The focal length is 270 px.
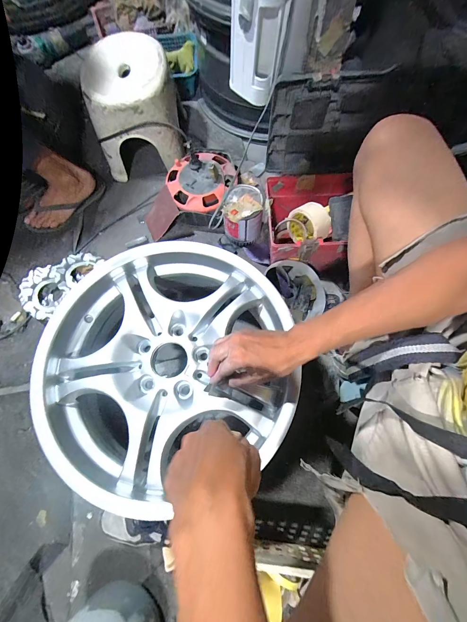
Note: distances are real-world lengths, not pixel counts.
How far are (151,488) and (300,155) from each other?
0.719 meters

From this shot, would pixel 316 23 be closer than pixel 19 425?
Yes

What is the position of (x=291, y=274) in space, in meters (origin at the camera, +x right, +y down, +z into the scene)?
(0.150, -0.093, 0.689)

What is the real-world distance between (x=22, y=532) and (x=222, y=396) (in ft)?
1.811

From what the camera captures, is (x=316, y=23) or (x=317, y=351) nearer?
(x=317, y=351)

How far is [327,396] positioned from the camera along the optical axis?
24.38 inches

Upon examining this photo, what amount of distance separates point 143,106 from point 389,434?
2.768 ft

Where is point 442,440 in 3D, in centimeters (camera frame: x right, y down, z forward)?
(20.8, 12.9, 26.6)

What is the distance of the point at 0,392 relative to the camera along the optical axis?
0.652 metres

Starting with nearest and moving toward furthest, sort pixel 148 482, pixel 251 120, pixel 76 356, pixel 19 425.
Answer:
1. pixel 148 482
2. pixel 76 356
3. pixel 19 425
4. pixel 251 120

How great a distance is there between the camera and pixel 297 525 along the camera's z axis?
0.553 metres

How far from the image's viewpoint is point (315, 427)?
0.606 metres

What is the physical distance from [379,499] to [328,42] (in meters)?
0.685

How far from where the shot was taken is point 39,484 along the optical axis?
23.15 inches

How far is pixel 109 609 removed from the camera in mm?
450

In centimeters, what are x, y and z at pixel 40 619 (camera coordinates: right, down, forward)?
(-37.4, 60.0, 51.6)

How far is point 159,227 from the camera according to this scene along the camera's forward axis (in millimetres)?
748

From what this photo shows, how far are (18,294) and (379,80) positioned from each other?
909mm

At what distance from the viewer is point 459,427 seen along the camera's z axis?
26.4 centimetres

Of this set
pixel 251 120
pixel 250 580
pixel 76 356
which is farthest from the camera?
pixel 251 120

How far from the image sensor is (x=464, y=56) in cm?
78.4

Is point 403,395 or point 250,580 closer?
point 250,580

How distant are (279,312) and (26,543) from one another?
2.352 feet
